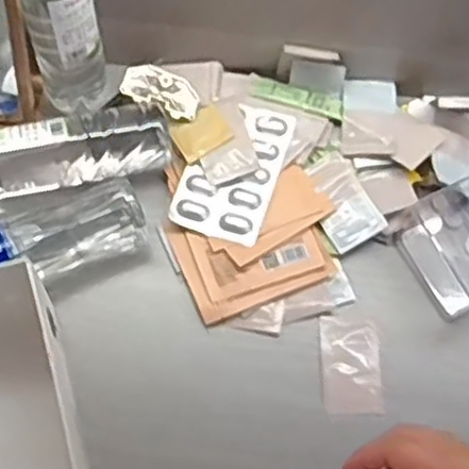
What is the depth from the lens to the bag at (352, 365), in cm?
65.9
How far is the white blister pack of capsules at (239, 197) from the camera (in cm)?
69.8
